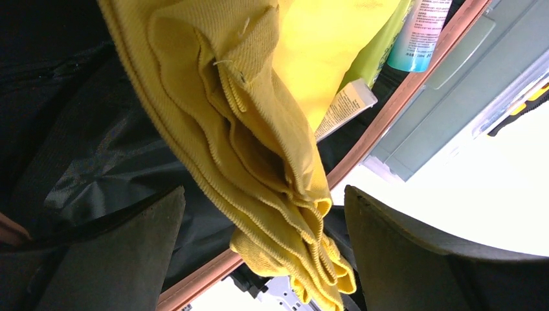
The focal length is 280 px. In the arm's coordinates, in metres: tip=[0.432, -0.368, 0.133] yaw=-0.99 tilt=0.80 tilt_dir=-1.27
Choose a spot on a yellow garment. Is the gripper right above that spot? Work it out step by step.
Yellow garment: at (245, 173)
Where the gripper would land: (262, 190)
Gap right in the picture ≈ -0.007 m
Gap up in the picture ≈ 0.026 m
Picture right, in the arm's axes = (cos(yaw), sin(yaw)) = (cos(-0.99), sin(-0.99)) = (0.549, -0.836)
Picture up, in the arm's axes = (-sin(yaw), cos(yaw)) = (0.836, 0.549)
Move = gap right × picture right + gap up × picture up = -0.007 × (0.549, -0.836) + 0.026 × (0.836, 0.549) = (0.018, 0.020) m
Target = tip + move = (0.432, -0.368) + (0.018, 0.020) = (0.450, -0.348) m
Distance to move = √(0.018² + 0.020²) = 0.027 m
Lined up (within 0.02 m)? 0.027 ≥ 0.02, so no
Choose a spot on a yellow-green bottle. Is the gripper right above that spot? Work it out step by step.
Yellow-green bottle: at (368, 63)
Where the gripper would land: (262, 190)
Gap right in the picture ≈ 0.213 m
Gap up in the picture ≈ -0.089 m (as if seen from straight overhead; perspective puts the point's pixel above the landing spot)
Picture right, in the arm's axes = (cos(yaw), sin(yaw)) = (cos(-0.99), sin(-0.99)) = (0.549, -0.836)
Picture up, in the arm's axes = (-sin(yaw), cos(yaw)) = (0.836, 0.549)
Move = gap right × picture right + gap up × picture up = 0.213 × (0.549, -0.836) + (-0.089) × (0.836, 0.549) = (0.043, -0.227) m
Target = tip + move = (0.432, -0.368) + (0.043, -0.227) = (0.475, -0.595) m
Distance to move = √(0.043² + (-0.227)²) = 0.231 m
Lined up (within 0.02 m)? 0.231 ≥ 0.02, so no
